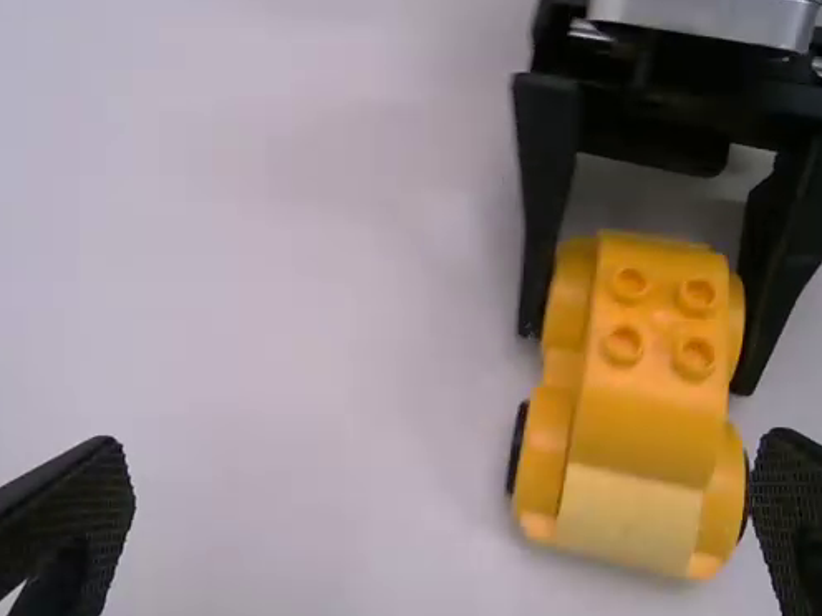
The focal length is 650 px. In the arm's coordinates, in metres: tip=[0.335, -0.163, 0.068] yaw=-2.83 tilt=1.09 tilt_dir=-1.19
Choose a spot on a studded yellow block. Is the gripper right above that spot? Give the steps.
Studded yellow block: pixel (628, 467)
Spot straight below the gripper: (496, 578)
Offset right in the picture ~ 0.036 m
Offset up in the picture ~ 0.019 m
Picture right, in the arm's axes = (cos(yaw), sin(yaw)) = (cos(-2.83), sin(-2.83)) = (-0.952, -0.307)
Picture up, in the arm's axes = (-sin(yaw), cos(yaw)) = (0.307, -0.952)
Move = offset right * picture right + offset up * picture up = 0.036 * (-0.952, -0.307) + 0.019 * (0.307, -0.952) = (-0.028, -0.029) m
Target = tip + move = (0.335, -0.163) + (-0.028, -0.029) = (0.307, -0.192) m
Length of the move = sqrt((-0.028)**2 + (-0.029)**2) = 0.040 m
Lined up (within 0.02 m)? 0.040 >= 0.02, so no
